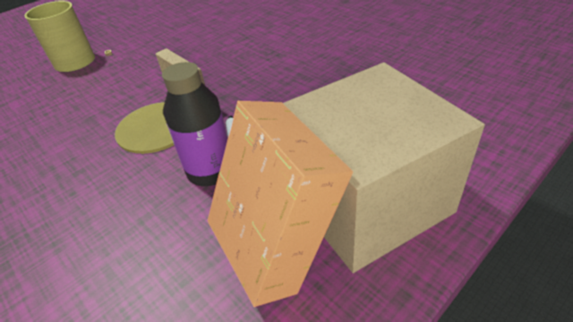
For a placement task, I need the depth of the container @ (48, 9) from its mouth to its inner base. 3 in
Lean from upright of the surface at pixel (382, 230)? 0 degrees
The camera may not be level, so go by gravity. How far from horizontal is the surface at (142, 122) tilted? 0 degrees
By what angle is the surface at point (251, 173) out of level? 65 degrees
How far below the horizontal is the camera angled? 43 degrees
